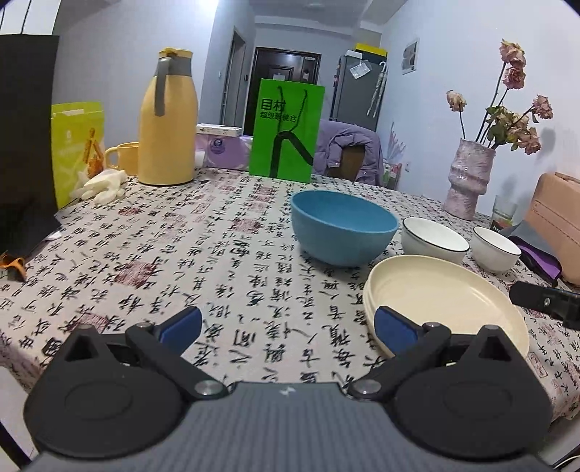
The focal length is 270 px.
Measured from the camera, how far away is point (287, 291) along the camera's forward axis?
29.9cm

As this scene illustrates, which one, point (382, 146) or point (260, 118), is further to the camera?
point (382, 146)

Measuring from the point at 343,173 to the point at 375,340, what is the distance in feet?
4.055

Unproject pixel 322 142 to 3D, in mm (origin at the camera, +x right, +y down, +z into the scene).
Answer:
(178, -519, 1347)

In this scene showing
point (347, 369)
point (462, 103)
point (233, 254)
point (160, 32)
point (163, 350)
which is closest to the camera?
point (163, 350)

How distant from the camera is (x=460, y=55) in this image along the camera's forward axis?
45.22 inches

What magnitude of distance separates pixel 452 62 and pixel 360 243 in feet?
6.049

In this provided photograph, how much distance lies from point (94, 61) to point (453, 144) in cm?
393.1

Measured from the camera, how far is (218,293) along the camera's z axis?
276 mm

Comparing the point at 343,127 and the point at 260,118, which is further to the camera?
the point at 343,127

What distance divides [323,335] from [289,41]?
5238mm

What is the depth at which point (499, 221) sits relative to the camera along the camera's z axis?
0.679 metres

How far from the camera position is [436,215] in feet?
2.308

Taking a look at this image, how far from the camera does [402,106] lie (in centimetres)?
219.7

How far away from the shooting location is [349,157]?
4.444ft

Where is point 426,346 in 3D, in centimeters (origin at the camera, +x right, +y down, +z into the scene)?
(4.6, 3.5, 7.7)

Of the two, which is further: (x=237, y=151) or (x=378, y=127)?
(x=378, y=127)

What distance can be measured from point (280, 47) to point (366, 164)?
4140 mm

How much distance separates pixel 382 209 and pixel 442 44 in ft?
6.472

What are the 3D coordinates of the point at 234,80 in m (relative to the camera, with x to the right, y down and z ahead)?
(-0.856, -2.575, 3.727)

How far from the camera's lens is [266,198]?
0.571m

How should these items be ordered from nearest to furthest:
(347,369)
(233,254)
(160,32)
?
(347,369) → (233,254) → (160,32)

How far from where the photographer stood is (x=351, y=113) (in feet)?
9.704
